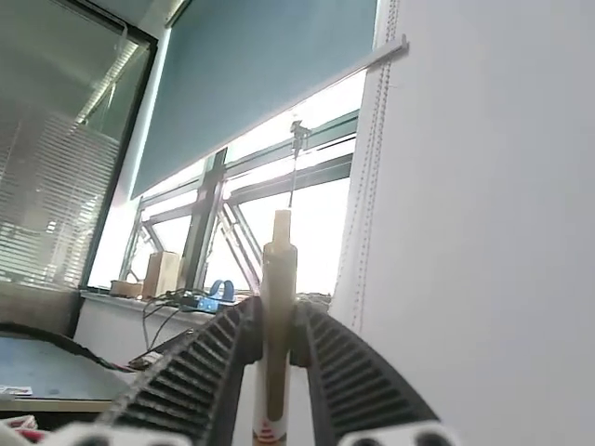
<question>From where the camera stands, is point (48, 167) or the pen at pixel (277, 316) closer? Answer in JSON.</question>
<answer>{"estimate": "pen at pixel (277, 316)"}</answer>
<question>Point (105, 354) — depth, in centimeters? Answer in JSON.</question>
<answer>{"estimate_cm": 166.5}</answer>
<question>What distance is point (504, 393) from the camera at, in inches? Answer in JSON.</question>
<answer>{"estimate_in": 19.3}</answer>
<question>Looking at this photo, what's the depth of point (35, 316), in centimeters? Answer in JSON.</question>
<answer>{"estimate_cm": 222.0}</answer>
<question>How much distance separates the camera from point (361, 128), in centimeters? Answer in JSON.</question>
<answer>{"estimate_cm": 86.4}</answer>
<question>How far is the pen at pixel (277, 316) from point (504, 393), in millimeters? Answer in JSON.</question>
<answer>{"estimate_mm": 473}</answer>
